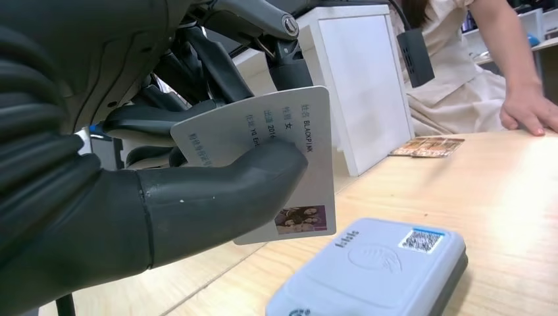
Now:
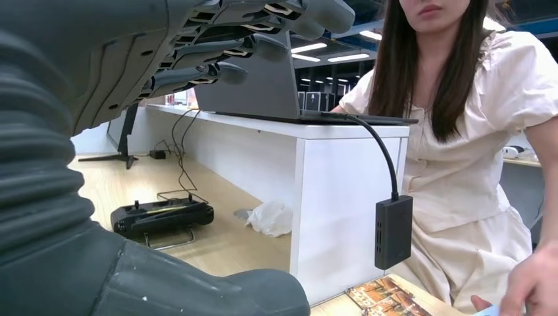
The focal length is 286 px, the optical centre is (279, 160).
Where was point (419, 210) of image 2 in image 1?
[415, 93]
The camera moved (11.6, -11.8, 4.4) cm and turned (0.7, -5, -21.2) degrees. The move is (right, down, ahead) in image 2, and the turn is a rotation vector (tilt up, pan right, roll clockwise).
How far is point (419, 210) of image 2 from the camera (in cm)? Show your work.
Match in image 1: (415, 93)
Lens distortion: small
With the camera's turn undone = (415, 93) rotated by (-0.7, 5, 21.2) degrees = (462, 154)
Disparity in y = 154 − 210 = -56 px
Pixels from centre = 154 − 160 = -6 px
Depth = (focal length × move down − pixels from centre × move ahead) / disparity = (286 × (-11.8) − (-6) × 4.4) / (-56) = (-3374.8 − (-26.4)) / (-56) = -3348.4 / (-56) = 59.8 cm
